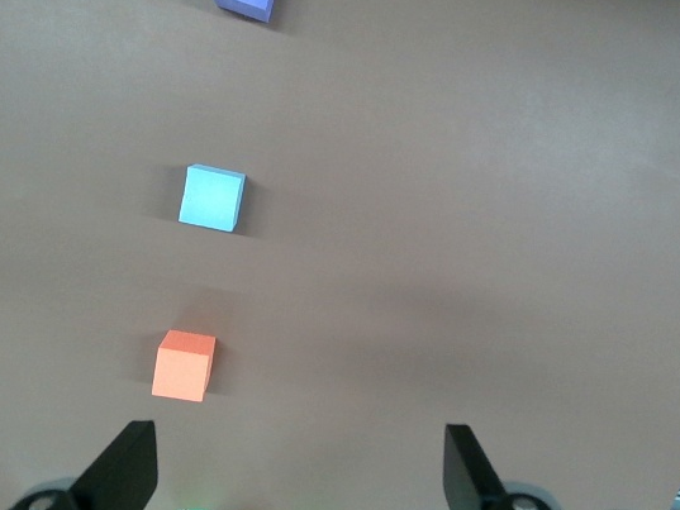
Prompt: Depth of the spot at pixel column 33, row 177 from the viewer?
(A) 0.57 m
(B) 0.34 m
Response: (A)

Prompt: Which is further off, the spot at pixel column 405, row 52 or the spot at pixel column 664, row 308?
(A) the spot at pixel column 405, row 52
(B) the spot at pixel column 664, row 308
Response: (B)

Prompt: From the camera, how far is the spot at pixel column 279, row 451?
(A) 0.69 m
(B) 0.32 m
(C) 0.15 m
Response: (A)

